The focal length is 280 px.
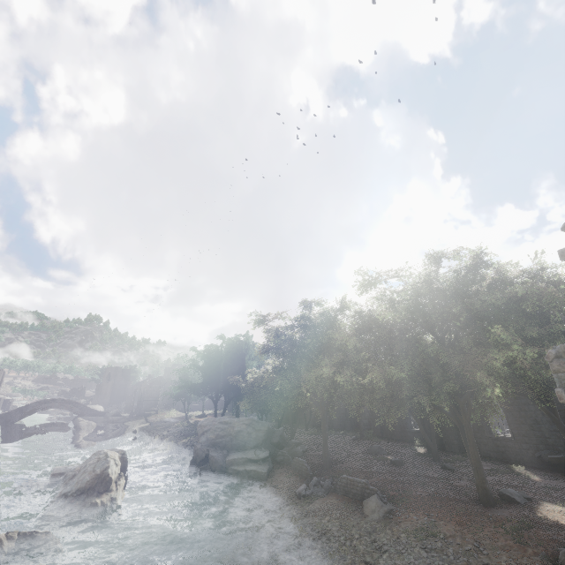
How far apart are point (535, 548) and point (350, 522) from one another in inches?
266

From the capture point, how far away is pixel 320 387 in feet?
58.7

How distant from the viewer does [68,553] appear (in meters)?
13.5

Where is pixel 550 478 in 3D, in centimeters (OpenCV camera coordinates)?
(1633, 1192, 1722)

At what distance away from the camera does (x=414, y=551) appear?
10.5 m

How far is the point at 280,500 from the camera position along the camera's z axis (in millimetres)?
16609

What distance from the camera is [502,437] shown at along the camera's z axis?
2195 cm

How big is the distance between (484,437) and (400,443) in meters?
8.05

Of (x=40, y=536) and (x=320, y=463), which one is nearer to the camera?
(x=40, y=536)

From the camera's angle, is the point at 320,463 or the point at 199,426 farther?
the point at 199,426

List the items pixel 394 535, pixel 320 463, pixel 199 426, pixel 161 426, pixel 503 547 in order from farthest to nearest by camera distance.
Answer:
1. pixel 161 426
2. pixel 199 426
3. pixel 320 463
4. pixel 394 535
5. pixel 503 547

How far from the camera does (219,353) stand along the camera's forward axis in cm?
3838

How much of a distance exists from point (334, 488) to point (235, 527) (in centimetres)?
568

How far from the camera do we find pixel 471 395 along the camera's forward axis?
13.9 m

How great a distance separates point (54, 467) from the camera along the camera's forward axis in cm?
2206

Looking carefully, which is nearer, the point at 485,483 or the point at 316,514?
the point at 485,483

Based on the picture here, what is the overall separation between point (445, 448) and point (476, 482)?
607 inches

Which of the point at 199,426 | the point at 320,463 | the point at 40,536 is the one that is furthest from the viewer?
the point at 199,426

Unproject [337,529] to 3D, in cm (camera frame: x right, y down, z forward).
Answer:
(248, 1109, 1270)

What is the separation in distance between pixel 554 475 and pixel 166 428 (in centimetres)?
4137

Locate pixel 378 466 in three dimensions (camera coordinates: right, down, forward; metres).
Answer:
(6.45, 12.40, 19.03)

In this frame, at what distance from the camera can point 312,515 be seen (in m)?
14.3

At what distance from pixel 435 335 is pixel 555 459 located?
44.3 ft
